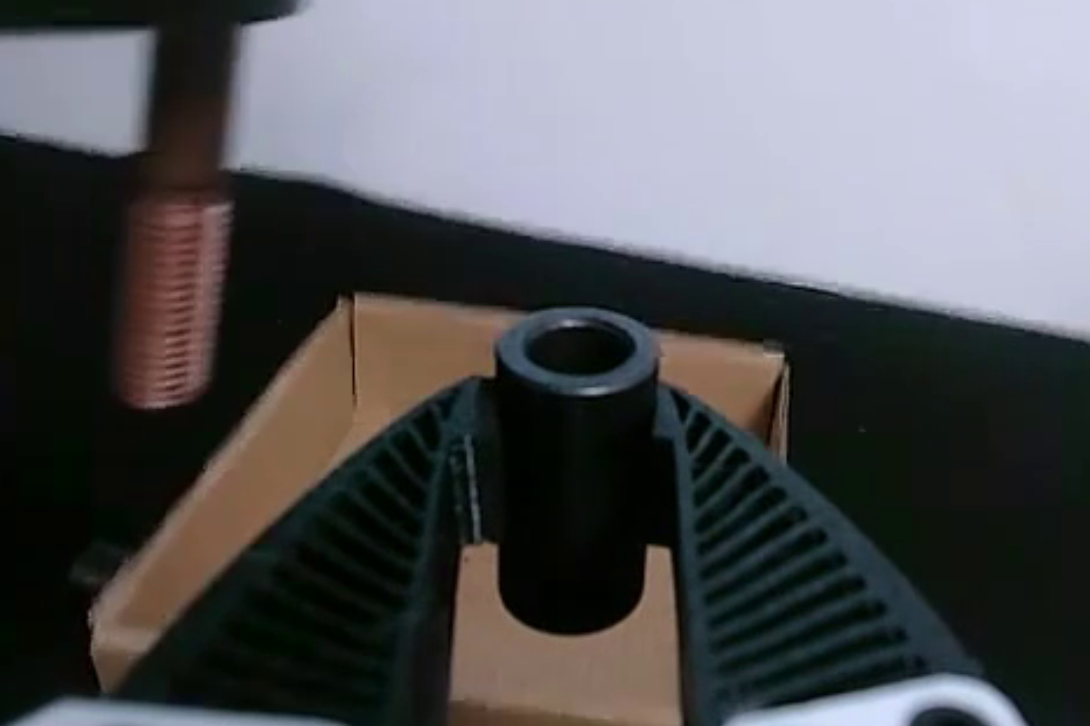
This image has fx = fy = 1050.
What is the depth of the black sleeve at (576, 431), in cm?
13.3
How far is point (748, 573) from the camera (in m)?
0.10
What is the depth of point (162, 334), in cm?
13.0
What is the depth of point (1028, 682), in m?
0.29
